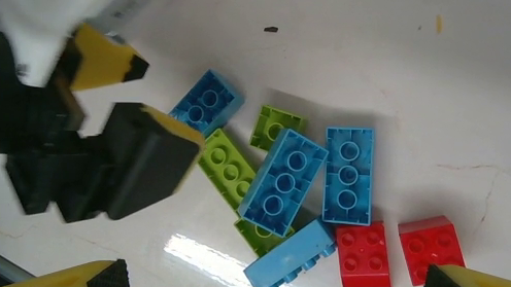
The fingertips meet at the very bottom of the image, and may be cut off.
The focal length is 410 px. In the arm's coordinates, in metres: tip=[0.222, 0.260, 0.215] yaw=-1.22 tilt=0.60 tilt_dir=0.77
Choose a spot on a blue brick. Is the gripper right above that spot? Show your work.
Blue brick: at (287, 173)
Going straight down, the gripper lands at: (348, 208)
Gap right in the image ≈ -0.038 m
Gap up in the image ≈ 0.024 m
Image right, in the arm's axes = (cos(yaw), sin(yaw)) = (cos(-1.22), sin(-1.22)) = (0.344, -0.939)
Image up, in the arm's axes = (-sin(yaw), cos(yaw)) = (0.939, 0.344)
Move = gap right · image right + gap up · image up = -0.038 · (0.344, -0.939) + 0.024 · (0.939, 0.344) = (0.009, 0.044) m
New position = tip + move = (0.222, 0.260) + (0.009, 0.044) = (0.231, 0.304) m
Length of the move = √(0.009² + 0.044²) = 0.045 m
Lined up (within 0.02 m)? 0.045 ≥ 0.02, so no
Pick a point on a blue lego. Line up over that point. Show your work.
Blue lego: at (299, 253)
Going straight down, the gripper lands at: (348, 208)
Gap right in the image ≈ -0.031 m
Gap up in the image ≈ -0.029 m
Image right, in the arm's axes = (cos(yaw), sin(yaw)) = (cos(-1.22), sin(-1.22)) = (0.344, -0.939)
Image up, in the arm's axes = (-sin(yaw), cos(yaw)) = (0.939, 0.344)
Move = gap right · image right + gap up · image up = -0.031 · (0.344, -0.939) + (-0.029) · (0.939, 0.344) = (-0.038, 0.019) m
New position = tip + move = (0.222, 0.260) + (-0.038, 0.019) = (0.184, 0.279) m
Length of the move = √((-0.038)² + 0.019²) = 0.042 m
Lined up already (within 0.02 m)? 0.042 ≥ 0.02, so no
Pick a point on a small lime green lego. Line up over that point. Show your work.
Small lime green lego: at (274, 119)
Going straight down, the gripper lands at: (348, 208)
Gap right in the image ≈ -0.052 m
Gap up in the image ≈ 0.061 m
Image right, in the arm's axes = (cos(yaw), sin(yaw)) = (cos(-1.22), sin(-1.22)) = (0.344, -0.939)
Image up, in the arm's axes = (-sin(yaw), cos(yaw)) = (0.939, 0.344)
Move = gap right · image right + gap up · image up = -0.052 · (0.344, -0.939) + 0.061 · (0.939, 0.344) = (0.039, 0.070) m
New position = tip + move = (0.222, 0.260) + (0.039, 0.070) = (0.261, 0.330) m
Length of the move = √(0.039² + 0.070²) = 0.080 m
Lined up already (within 0.02 m)? 0.080 ≥ 0.02, so no
